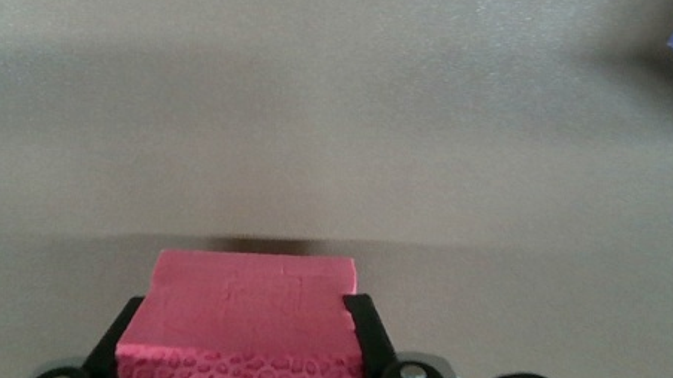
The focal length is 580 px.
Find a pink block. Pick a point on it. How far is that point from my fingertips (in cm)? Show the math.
Where the fingertips would meet: at (249, 320), depth ~ 16.4 cm
Pink block: at (240, 353), depth ~ 12.2 cm
Ahead = object depth - fingertip depth = 12.2 - 16.4 = -4.2 cm
Right of the fingertips ~ 0.1 cm
Down from the fingertips ~ -0.8 cm
Distance = sqrt(ahead**2 + right**2 + down**2) = sqrt((-4.2)**2 + 0.1**2 + (-0.8)**2) = 4.3 cm
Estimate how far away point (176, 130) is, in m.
0.201
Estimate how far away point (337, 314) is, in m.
0.142
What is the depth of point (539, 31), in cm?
19.7
